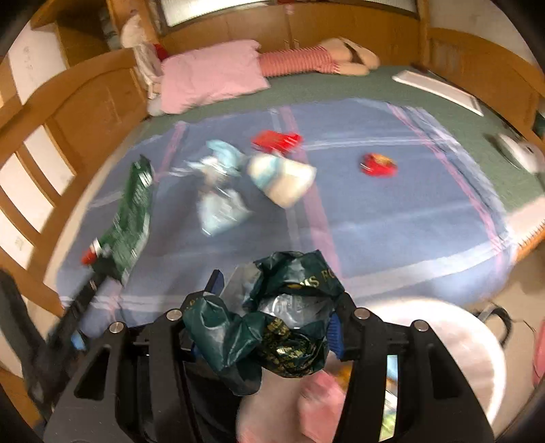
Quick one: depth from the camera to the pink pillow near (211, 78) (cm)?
73.3

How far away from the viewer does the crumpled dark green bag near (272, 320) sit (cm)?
8.6

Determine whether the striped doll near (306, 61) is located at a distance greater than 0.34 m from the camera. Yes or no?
yes

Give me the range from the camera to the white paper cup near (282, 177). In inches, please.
12.8

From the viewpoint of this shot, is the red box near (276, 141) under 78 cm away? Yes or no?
yes

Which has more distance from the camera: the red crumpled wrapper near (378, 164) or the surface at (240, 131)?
surface at (240, 131)

